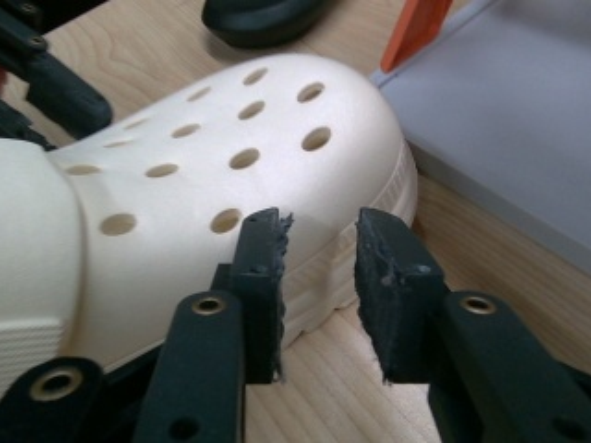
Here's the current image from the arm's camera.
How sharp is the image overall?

Slightly soft and grainy

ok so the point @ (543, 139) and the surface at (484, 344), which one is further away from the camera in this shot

The point @ (543, 139)

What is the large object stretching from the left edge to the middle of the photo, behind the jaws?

A cream-white clog with holes

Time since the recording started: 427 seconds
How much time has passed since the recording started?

427 seconds have passed since the recording started.

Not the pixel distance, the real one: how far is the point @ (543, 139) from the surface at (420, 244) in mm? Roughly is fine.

~126mm

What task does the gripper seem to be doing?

It seems to be reaching toward footwear on a table, perhaps to grasp or move it.

